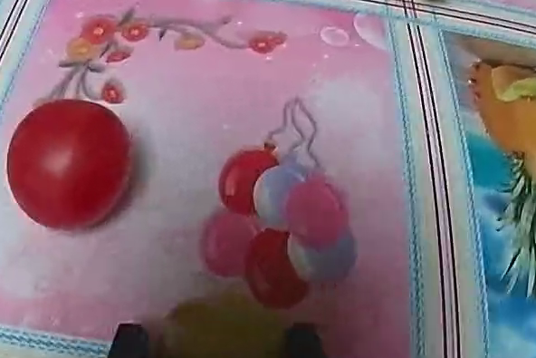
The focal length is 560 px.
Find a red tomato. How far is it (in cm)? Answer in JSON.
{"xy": [67, 163], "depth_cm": 12.4}
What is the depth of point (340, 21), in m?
0.182
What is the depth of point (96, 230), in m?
0.141
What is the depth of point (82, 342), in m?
0.126
